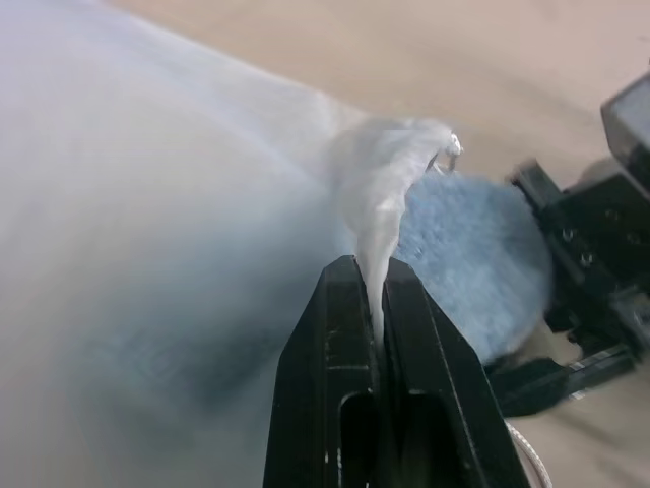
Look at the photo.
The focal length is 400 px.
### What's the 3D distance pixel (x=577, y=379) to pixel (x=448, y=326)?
about 8.3 cm

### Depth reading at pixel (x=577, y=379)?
about 12.1 cm

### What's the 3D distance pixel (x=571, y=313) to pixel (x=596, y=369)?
about 2.0 cm

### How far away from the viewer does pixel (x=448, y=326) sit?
about 6.7 cm

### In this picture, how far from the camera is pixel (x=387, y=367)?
about 6.5 cm

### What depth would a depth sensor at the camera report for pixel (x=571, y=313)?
about 13.3 cm

